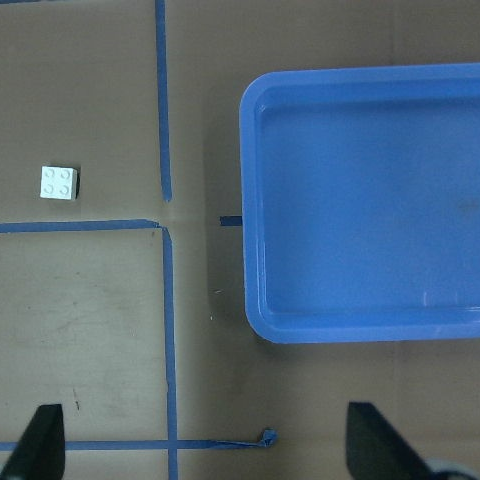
- Which vertical rule-of-thirds line is the tray at column 365, row 160 farther from: right or left?
= left
- Of the two upright gridlines in a rule-of-thirds overlay, which one, left or right, is closer to the tray at column 365, row 160?
= right
